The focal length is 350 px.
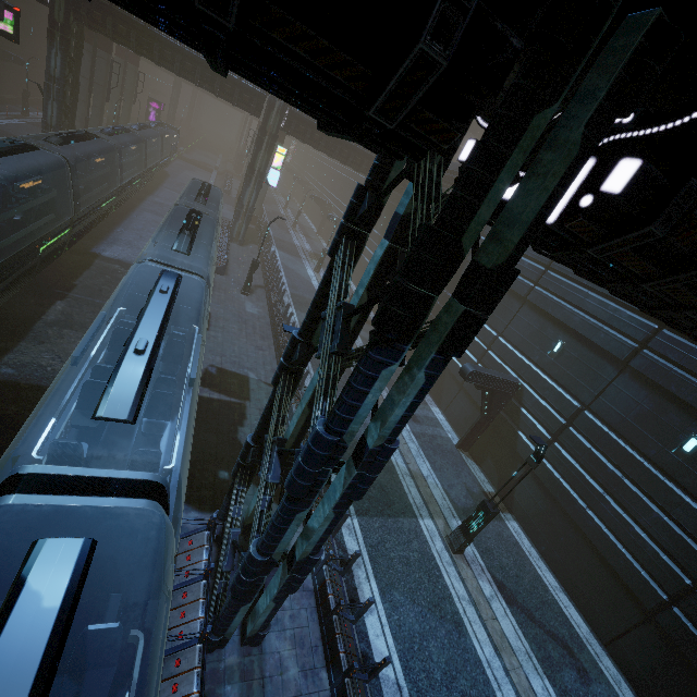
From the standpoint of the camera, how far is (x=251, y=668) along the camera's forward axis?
25.3ft

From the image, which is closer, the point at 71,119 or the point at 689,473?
the point at 689,473

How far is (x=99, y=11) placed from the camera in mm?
22047

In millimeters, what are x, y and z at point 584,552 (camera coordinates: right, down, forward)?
(9186, 7956, 13578)

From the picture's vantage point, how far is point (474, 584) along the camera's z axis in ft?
39.9

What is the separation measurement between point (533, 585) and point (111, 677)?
14.4m

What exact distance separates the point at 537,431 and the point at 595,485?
3.05 metres

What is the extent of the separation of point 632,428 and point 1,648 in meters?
17.1

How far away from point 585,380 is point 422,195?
14.7 metres

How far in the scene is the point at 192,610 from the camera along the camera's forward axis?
7.58 metres

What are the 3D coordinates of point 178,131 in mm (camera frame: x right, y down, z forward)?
(-23001, -29321, 47031)

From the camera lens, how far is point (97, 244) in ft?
74.9

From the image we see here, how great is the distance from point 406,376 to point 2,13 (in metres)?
25.1

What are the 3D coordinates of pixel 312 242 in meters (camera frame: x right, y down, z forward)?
(-4.89, -14.23, 46.69)

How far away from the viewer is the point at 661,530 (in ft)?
38.1

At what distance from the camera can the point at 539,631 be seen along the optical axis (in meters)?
11.8

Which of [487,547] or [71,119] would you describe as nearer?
[487,547]

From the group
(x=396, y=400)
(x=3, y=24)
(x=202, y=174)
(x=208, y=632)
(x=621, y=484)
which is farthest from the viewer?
(x=202, y=174)

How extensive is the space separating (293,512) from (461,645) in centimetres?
865

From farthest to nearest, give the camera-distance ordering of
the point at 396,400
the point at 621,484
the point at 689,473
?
the point at 621,484 → the point at 689,473 → the point at 396,400

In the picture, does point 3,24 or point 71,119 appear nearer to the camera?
point 3,24

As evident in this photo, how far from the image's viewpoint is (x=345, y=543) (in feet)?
37.1

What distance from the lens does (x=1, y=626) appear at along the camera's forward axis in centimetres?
311
